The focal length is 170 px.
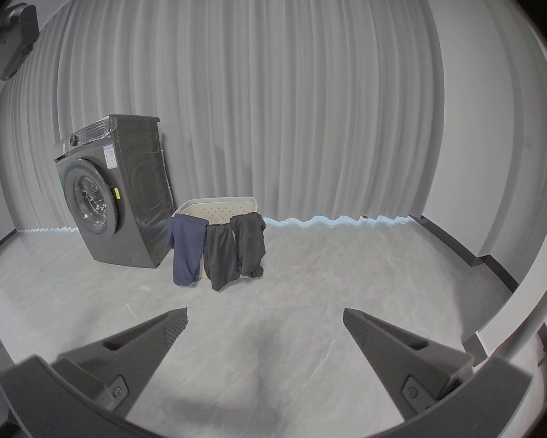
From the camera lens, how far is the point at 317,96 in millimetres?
935

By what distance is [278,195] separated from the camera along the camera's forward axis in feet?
4.123

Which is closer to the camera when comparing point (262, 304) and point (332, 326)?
point (332, 326)

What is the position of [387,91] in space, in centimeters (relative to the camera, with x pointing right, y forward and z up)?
(84.6, 92.6, 93.0)

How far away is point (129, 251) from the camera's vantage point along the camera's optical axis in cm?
75.6

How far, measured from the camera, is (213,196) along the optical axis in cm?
128.2

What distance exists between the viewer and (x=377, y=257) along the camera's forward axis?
98.5 cm

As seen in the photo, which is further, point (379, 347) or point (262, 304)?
point (262, 304)

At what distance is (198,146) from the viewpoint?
41.34 inches

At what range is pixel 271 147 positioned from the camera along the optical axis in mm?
1117

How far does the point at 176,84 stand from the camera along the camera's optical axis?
874 mm

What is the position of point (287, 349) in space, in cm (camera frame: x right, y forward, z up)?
(5.8, 50.9, -46.9)

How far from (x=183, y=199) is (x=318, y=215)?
110.6cm

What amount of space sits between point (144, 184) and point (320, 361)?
1.136 meters

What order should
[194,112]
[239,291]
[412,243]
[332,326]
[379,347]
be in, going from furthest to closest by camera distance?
[412,243]
[194,112]
[239,291]
[332,326]
[379,347]

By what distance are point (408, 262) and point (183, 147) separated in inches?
69.23

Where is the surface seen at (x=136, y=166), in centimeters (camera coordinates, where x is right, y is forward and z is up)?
(-68.1, 66.8, 27.5)

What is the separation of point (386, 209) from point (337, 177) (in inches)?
24.48

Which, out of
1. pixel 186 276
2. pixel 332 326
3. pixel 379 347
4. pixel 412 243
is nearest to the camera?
pixel 379 347

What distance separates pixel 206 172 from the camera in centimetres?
116.8

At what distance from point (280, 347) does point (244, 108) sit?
1294 millimetres

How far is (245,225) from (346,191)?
38.02 inches

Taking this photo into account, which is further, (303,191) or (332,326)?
(303,191)
